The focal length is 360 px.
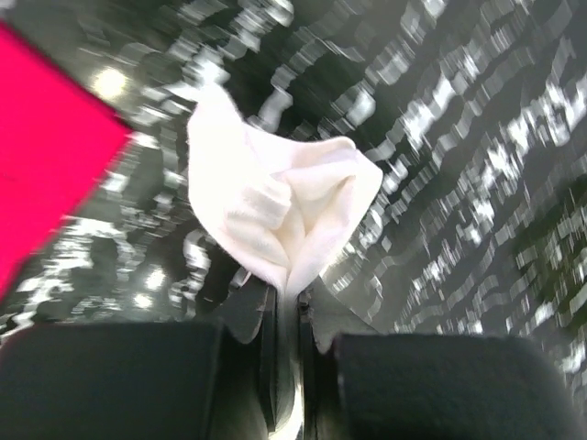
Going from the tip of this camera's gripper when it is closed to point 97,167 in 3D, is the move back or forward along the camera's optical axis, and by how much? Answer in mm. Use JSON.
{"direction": "forward", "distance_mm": 103}

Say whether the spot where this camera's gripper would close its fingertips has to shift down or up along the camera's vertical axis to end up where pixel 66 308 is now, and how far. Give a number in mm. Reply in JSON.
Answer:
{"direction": "down", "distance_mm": 50}

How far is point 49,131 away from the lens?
23.5 centimetres

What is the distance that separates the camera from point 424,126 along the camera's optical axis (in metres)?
0.324

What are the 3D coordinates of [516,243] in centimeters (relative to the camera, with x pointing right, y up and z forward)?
(25.0, -2.3, 40.0)

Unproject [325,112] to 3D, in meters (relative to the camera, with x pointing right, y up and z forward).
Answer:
(0.025, 0.092, 0.296)

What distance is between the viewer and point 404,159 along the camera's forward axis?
0.329 meters

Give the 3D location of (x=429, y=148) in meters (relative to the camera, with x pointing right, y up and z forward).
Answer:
(0.126, 0.070, 0.333)

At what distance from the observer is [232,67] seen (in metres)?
0.266

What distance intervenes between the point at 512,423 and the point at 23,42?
0.300 m

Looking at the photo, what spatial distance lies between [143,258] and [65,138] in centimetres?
10.7

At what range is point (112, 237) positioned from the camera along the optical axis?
282 mm

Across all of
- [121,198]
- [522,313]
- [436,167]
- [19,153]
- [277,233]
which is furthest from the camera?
[522,313]

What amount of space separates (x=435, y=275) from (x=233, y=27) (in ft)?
1.001

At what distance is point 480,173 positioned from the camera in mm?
356

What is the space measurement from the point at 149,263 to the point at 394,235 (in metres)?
0.228

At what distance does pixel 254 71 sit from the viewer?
0.271m

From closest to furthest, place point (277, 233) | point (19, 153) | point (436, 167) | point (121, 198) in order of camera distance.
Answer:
point (277, 233) < point (19, 153) < point (121, 198) < point (436, 167)

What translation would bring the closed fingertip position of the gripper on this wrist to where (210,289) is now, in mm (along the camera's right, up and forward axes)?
(-73, -39, 169)

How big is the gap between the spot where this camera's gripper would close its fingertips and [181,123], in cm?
17.4

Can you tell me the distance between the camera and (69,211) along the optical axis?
254 millimetres

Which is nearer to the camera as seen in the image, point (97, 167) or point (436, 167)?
point (97, 167)

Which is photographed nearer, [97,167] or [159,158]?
[97,167]

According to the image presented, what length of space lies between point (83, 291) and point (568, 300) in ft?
1.810

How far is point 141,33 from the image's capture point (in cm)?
24.4

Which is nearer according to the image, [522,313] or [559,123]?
[559,123]
